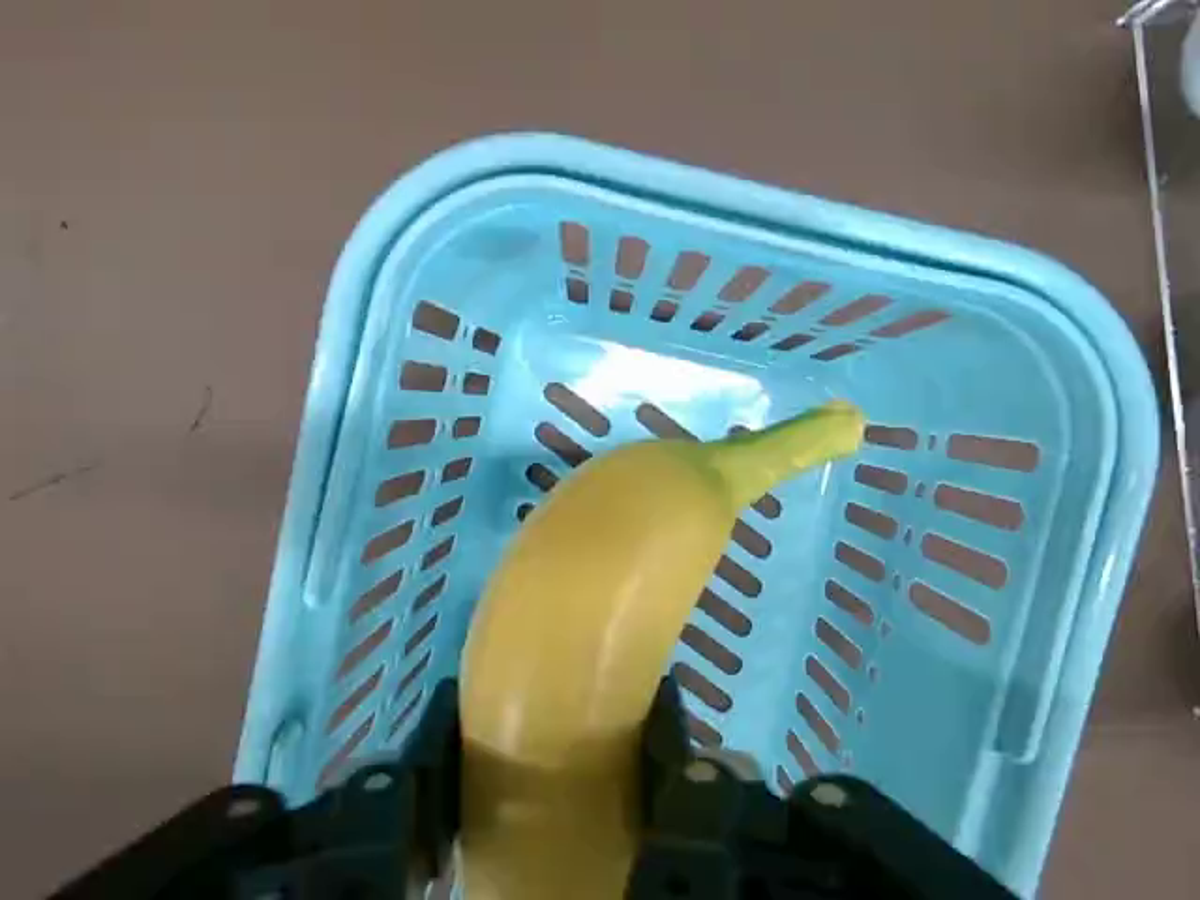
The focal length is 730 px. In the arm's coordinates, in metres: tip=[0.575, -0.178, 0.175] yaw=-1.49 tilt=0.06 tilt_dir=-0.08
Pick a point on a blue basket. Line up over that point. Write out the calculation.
Blue basket: pixel (715, 179)
Spot straight below the gripper: (562, 707)
Error right in the image ≈ 0.034 m
Error up in the image ≈ 0.116 m
Image right, in the arm's axes = (cos(yaw), sin(yaw)) = (cos(-1.49), sin(-1.49)) = (0.081, -0.997)
Image up, in the arm's axes = (-sin(yaw), cos(yaw)) = (0.997, 0.081)
Move = error right × image right + error up × image up = 0.034 × (0.081, -0.997) + 0.116 × (0.997, 0.081) = (0.118, -0.025) m
Target = tip + move = (0.575, -0.178) + (0.118, -0.025) = (0.693, -0.203) m
Length of the move = √(0.118² + (-0.025)²) = 0.121 m
Lined up to begin with (within 0.02 m)? 0.121 ≥ 0.02, so no
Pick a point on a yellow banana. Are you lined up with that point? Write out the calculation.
Yellow banana: pixel (597, 595)
Spot straight below the gripper: (562, 707)
Error right in the image ≈ 0.007 m
Error up in the image ≈ 0.029 m
Image right, in the arm's axes = (cos(yaw), sin(yaw)) = (cos(-1.49), sin(-1.49)) = (0.081, -0.997)
Image up, in the arm's axes = (-sin(yaw), cos(yaw)) = (0.997, 0.081)
Move = error right × image right + error up × image up = 0.007 × (0.081, -0.997) + 0.029 × (0.997, 0.081) = (0.029, -0.005) m
Target = tip + move = (0.575, -0.178) + (0.029, -0.005) = (0.604, -0.183) m
Length of the move = √(0.029² + (-0.005)²) = 0.029 m
Lined up (within 0.02 m)? 0.029 ≥ 0.02, so no
